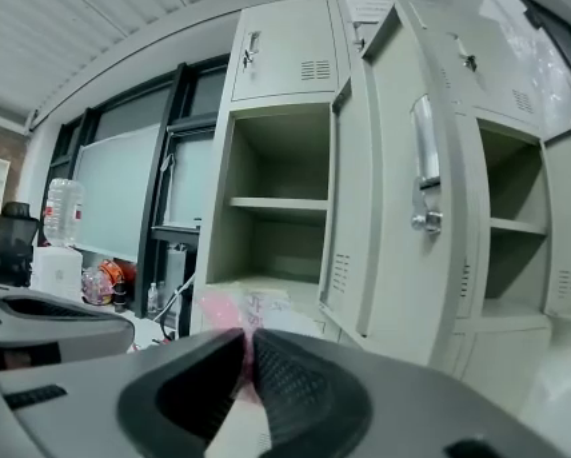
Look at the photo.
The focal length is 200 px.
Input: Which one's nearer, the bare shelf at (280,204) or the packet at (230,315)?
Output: packet
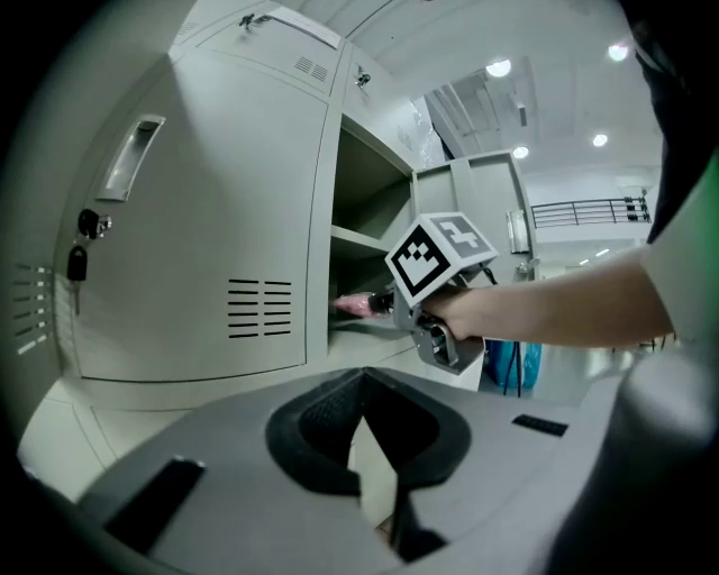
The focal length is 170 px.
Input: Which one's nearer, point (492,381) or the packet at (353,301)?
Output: packet at (353,301)
